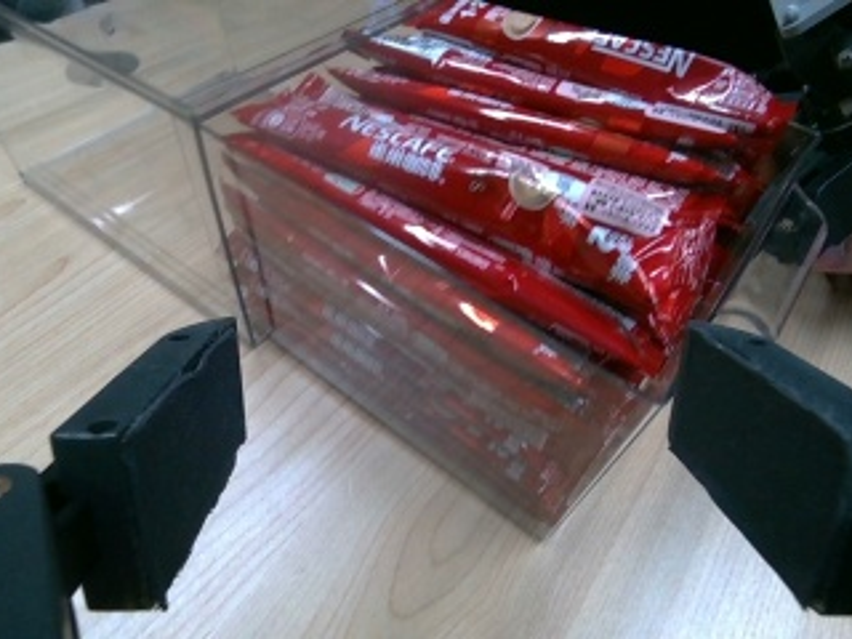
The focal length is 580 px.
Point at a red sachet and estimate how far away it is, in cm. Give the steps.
Location: (483, 113)
Endpoints: (330, 74), (754, 189)
Size in the image = √((754 − 330)² + (189 − 74)²) = 439 px
Real size ≈ 15.0 cm
Distance from the camera = focal length × real size ÷ size in the image = 580 × 15.0 ÷ 439 = 19.8 cm
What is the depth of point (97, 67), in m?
0.18
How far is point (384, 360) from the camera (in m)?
0.20
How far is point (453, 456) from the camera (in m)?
0.21
